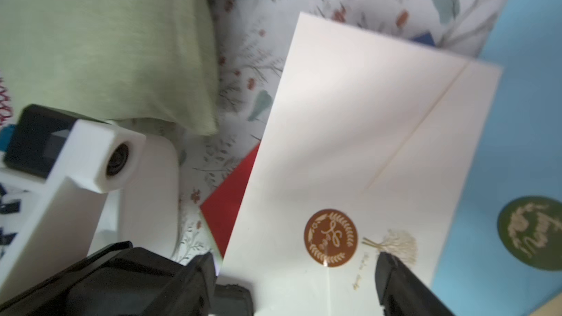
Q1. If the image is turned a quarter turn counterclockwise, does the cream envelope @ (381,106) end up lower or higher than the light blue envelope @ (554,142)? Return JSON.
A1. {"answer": "lower"}

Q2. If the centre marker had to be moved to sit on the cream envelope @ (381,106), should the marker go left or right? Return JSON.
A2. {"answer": "right"}

